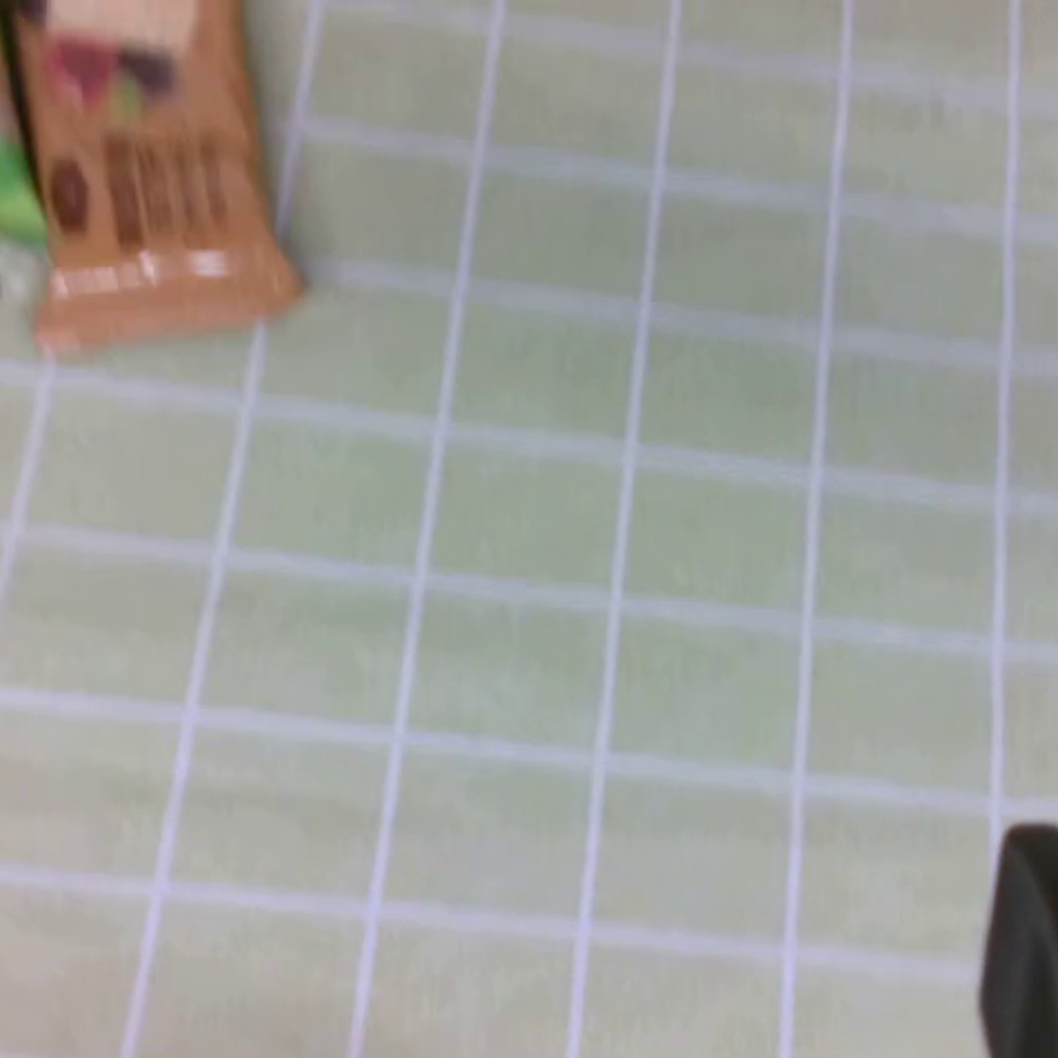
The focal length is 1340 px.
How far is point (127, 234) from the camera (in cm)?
32.1
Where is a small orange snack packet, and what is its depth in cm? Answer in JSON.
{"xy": [145, 134], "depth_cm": 32.8}
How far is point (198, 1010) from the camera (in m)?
0.296
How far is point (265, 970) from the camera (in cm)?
29.9
